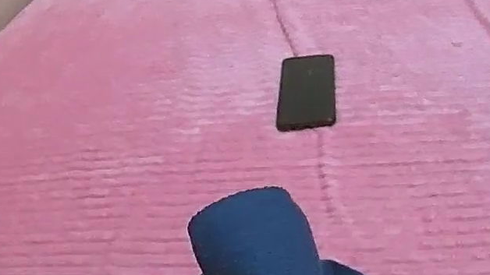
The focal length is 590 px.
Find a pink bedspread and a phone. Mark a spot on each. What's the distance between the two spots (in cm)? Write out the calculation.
Pink bedspread: at (121, 105), depth ≈ 81.6 cm
Phone: at (307, 80), depth ≈ 78.8 cm
Gap across the image ≈ 27.2 cm
Depth gap = 81.6 - 78.8 = 2.8 cm
Distance = √(gap across the image² + depth gap²) = √(27.2² + 2.8²) = 27.3 cm
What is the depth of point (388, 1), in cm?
94.0
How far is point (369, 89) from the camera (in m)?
0.758
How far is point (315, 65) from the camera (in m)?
0.816
